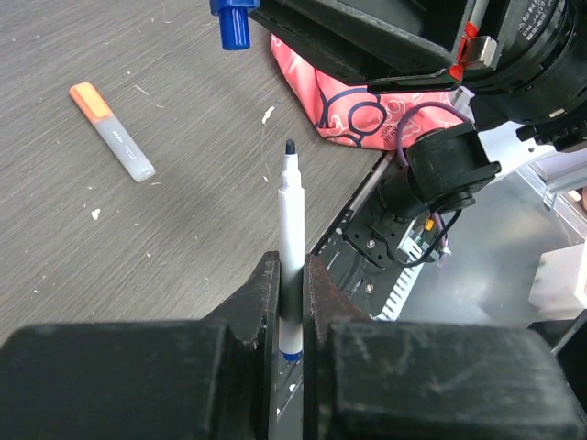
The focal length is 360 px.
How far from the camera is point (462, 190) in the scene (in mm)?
373

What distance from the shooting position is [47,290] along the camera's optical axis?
30.7 centimetres

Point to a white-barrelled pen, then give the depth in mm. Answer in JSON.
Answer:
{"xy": [292, 212], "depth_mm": 122}

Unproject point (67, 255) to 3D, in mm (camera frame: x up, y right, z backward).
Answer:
(-31, -204, -321)

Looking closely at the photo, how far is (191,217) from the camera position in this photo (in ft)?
1.243

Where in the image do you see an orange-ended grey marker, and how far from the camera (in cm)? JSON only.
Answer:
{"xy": [115, 143], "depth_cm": 35.9}

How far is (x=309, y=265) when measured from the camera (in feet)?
0.416

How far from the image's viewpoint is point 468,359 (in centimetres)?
3.3

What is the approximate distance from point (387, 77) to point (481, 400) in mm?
141

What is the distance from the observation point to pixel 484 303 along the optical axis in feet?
1.666

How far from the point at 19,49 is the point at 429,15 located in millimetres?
414

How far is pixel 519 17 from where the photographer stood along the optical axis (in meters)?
0.129

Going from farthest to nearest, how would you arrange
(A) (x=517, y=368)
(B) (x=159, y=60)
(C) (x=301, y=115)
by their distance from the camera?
(C) (x=301, y=115)
(B) (x=159, y=60)
(A) (x=517, y=368)

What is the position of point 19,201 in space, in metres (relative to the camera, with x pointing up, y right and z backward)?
(0.018, -0.246, -0.319)

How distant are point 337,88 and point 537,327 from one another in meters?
0.438

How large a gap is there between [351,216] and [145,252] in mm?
250

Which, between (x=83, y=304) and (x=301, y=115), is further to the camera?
(x=301, y=115)

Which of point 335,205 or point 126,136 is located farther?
point 335,205

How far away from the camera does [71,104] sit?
14.36 inches
